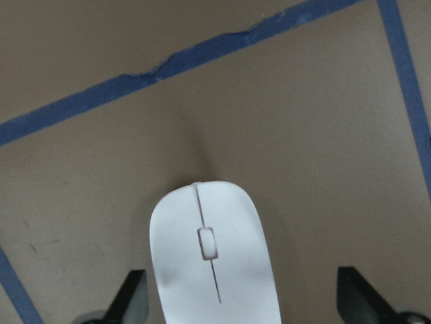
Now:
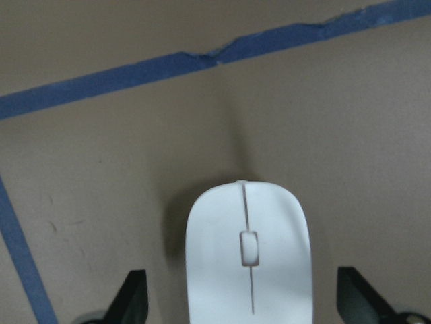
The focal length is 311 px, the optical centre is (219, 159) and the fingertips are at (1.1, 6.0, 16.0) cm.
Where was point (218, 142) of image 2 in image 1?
[171, 150]
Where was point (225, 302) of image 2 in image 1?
[193, 296]
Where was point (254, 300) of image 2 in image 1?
[219, 290]
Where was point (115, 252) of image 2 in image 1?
[92, 263]
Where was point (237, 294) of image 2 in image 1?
[203, 287]
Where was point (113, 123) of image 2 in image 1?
[72, 147]
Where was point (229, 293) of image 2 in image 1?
[196, 287]
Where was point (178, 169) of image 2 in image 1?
[138, 180]
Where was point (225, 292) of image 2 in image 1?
[192, 286]
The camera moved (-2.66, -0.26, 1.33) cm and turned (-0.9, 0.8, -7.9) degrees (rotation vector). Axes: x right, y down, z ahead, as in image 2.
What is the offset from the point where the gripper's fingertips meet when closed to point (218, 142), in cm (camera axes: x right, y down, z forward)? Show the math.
Same point in image 1: (171, 150)
Lens distortion: small
Corrected for the turn = (171, 150) rotated by (0.9, -0.8, 7.9) degrees = (169, 138)
Disparity in x = 169 − 218 = -49 px
Pixels from centre = 169 − 219 = -50 px
Depth = (focal length × move right − pixels from centre × move ahead) ÷ disparity = (311 × (-2.66) − (-50) × 1.33) ÷ (-49) = (-827.26 − (-66.5)) ÷ (-49) = -760.76 ÷ (-49) = 15.5 cm
Right of the camera = (x − centre x) × depth ÷ focal length = (218 − 219) × 15.5 ÷ 311 = 0.0 cm
Down from the camera = (y − centre y) × depth ÷ focal length = (142 − 159) × 15.5 ÷ 311 = -0.8 cm
From the fingertips = (right, down, depth) − fingertips = (0.0, -0.8, 15.5) − (1.1, 6.0, 16.0) = (-1.1, -6.8, -0.5) cm
Is that point where the fingertips would close? no
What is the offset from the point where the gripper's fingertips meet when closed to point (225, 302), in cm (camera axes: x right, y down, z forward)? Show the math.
Same point in image 1: (193, 296)
Lens distortion: small
Corrected for the turn = (193, 296) rotated by (0.9, -0.8, 7.9) degrees = (171, 285)
Disparity in x = 171 − 225 = -54 px
Pixels from centre = 171 − 219 = -48 px
Depth = (focal length × move right − pixels from centre × move ahead) ÷ disparity = (311 × (-2.66) − (-48) × 1.33) ÷ (-54) = (-827.26 − (-63.84)) ÷ (-54) = -763.42 ÷ (-54) = 14.1 cm
Right of the camera = (x − centre x) × depth ÷ focal length = (225 − 219) × 14.1 ÷ 311 = 0.3 cm
Down from the camera = (y − centre y) × depth ÷ focal length = (302 − 159) × 14.1 ÷ 311 = 6.5 cm
From the fingertips = (right, down, depth) − fingertips = (0.3, 6.5, 14.1) − (1.1, 6.0, 16.0) = (-0.8, 0.5, -1.9) cm
Is that point where the fingertips would close? yes
